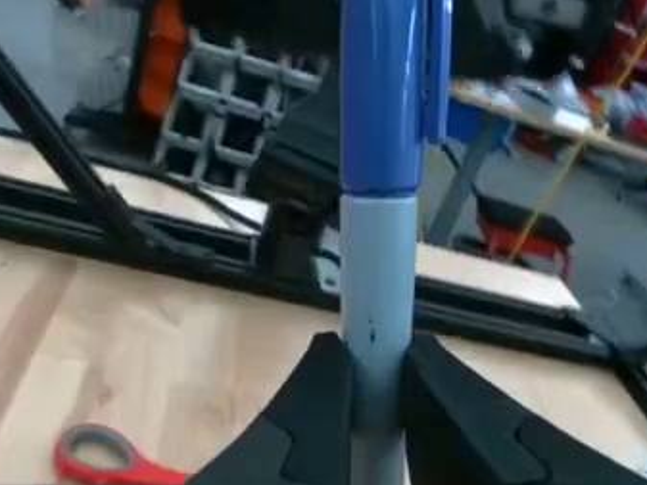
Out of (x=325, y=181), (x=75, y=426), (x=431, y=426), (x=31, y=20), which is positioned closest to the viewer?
(x=431, y=426)

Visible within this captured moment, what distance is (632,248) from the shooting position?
3532 mm

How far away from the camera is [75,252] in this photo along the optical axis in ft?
1.69

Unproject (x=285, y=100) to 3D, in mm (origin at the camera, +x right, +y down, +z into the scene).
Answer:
(-129, -472, 2067)

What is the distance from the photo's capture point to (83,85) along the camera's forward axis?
264.4 cm

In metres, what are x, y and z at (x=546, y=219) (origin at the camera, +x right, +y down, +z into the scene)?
(0.884, -0.091, 2.476)

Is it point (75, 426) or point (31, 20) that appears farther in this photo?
point (31, 20)

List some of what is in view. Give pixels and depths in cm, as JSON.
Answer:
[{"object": "pen", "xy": [379, 135], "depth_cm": 9.2}]

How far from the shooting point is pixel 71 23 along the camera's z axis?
3.73 meters

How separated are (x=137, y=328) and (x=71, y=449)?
0.12 meters

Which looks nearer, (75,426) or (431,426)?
(431,426)

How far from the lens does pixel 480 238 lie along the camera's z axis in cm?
261.7

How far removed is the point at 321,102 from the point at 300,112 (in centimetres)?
1.9

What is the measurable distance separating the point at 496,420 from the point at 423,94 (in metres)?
0.05

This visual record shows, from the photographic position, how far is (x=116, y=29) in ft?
8.12

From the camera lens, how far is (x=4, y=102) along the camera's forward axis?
44.9cm

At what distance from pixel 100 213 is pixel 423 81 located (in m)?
0.45

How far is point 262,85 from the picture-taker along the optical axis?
2046 millimetres
